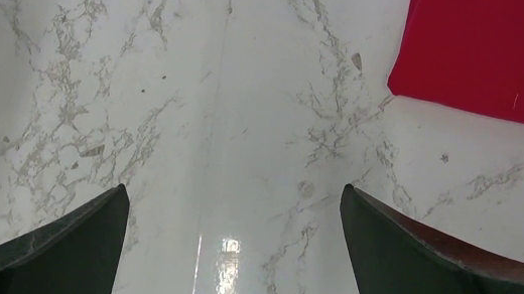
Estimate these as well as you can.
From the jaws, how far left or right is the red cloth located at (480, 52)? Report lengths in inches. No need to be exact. Should be 6 in to the right.
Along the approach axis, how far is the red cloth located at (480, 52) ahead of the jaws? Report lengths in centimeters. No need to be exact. 13 cm.
